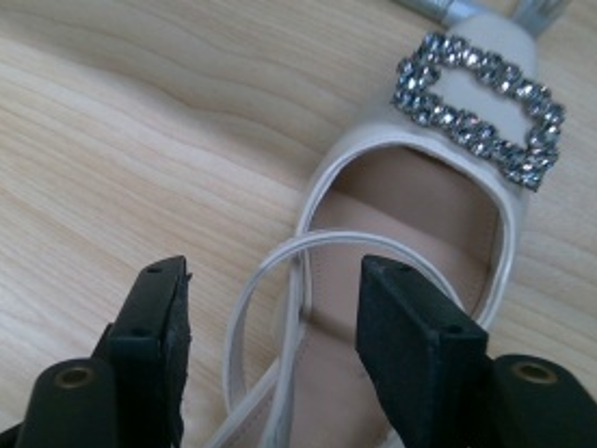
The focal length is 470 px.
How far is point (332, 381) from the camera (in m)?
0.18
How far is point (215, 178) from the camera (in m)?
0.19
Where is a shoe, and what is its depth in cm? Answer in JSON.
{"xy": [429, 178], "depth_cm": 16.1}
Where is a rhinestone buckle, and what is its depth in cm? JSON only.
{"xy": [524, 163], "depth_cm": 14.5}
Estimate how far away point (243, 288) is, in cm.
18.5
